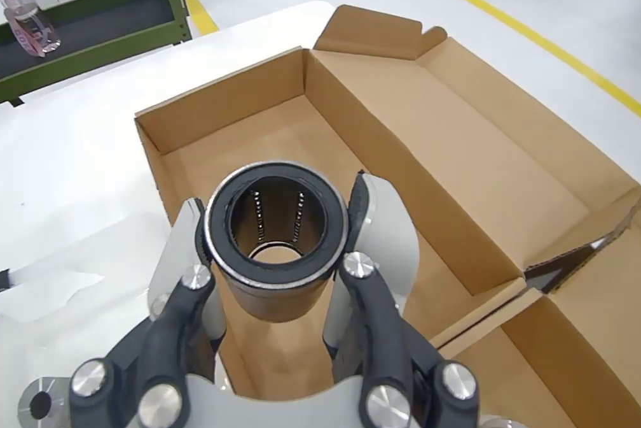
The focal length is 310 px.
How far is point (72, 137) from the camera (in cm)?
40.5
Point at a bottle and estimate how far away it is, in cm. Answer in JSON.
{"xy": [31, 28], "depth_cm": 79.1}
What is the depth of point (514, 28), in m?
1.389
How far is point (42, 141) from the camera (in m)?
0.406
